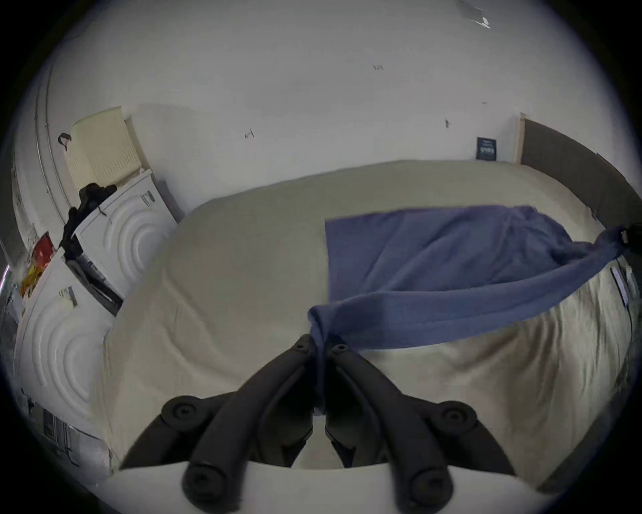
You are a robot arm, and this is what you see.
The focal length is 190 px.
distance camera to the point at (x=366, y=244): 34.8 centimeters.
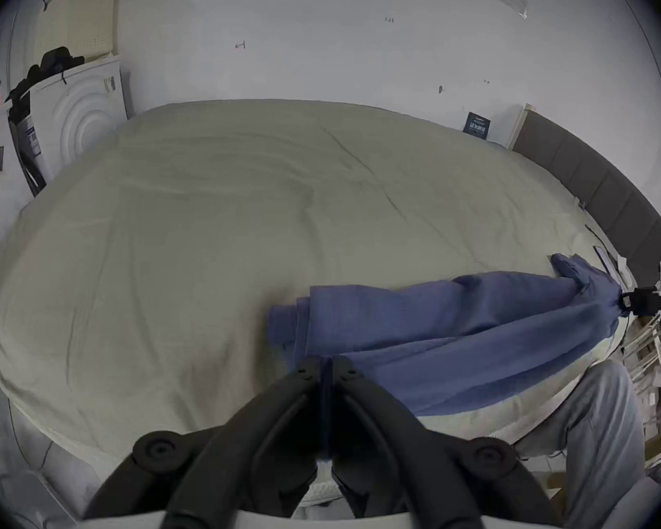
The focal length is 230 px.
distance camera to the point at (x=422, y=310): 16.4 centimeters.
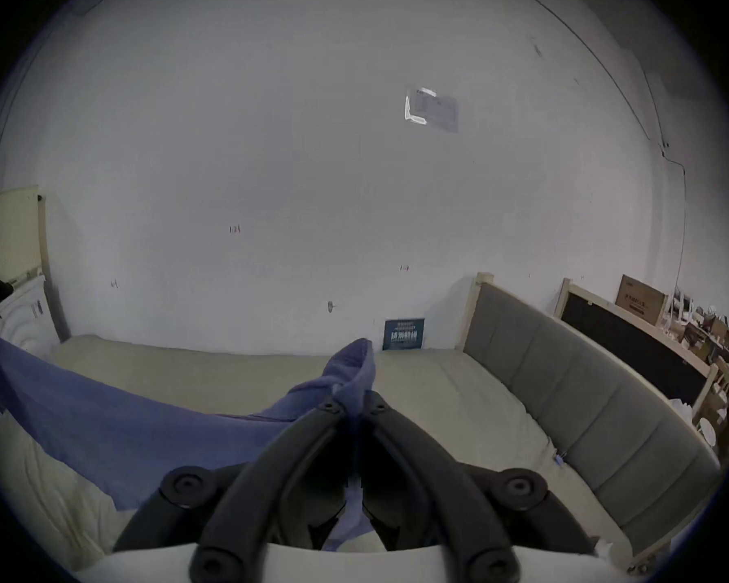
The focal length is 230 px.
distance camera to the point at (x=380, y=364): 83.2 centimeters.
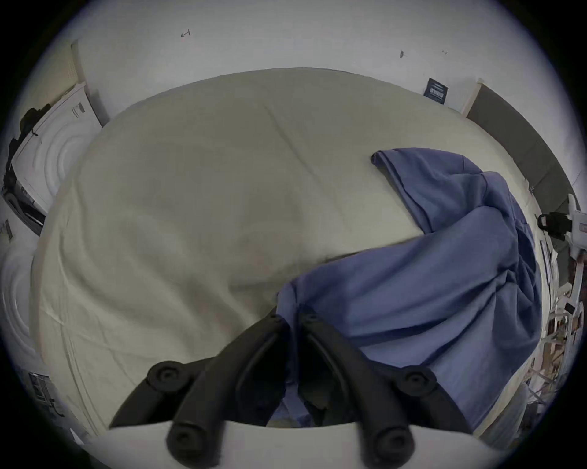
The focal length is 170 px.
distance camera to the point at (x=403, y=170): 15.0 centimeters.
